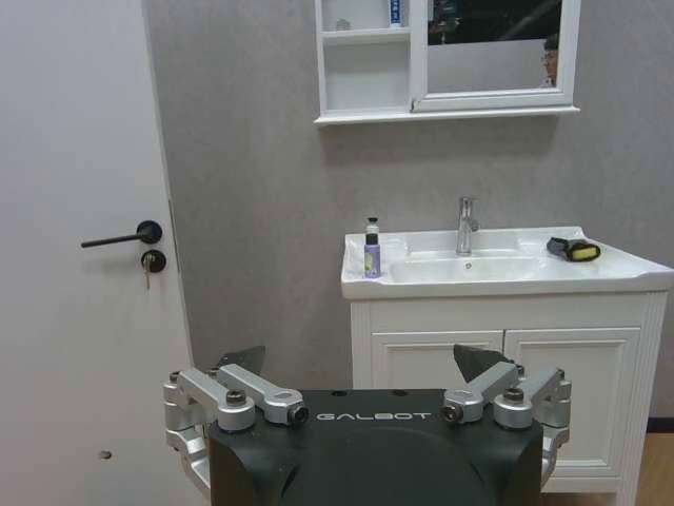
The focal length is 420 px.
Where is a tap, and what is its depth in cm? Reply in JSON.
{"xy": [469, 226], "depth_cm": 133.6}
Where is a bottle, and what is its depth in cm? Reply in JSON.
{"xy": [373, 250], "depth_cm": 113.2}
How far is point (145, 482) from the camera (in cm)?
103.1
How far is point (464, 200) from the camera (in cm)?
131.4
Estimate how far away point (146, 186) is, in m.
0.872
